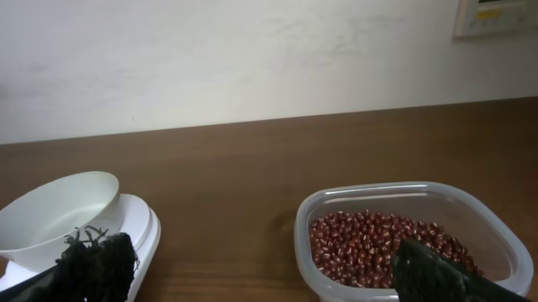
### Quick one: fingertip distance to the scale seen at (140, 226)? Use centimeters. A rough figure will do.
Approx. 27 centimeters

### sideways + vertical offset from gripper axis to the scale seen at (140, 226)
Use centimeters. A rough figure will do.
15 centimeters left / 14 centimeters down

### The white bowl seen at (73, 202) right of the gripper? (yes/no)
No

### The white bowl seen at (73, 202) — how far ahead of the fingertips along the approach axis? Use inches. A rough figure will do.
Approx. 8 inches

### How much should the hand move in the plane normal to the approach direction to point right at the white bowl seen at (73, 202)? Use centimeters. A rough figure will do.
24 centimeters left / 12 centimeters down

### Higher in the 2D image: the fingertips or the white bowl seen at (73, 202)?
The white bowl seen at (73, 202)

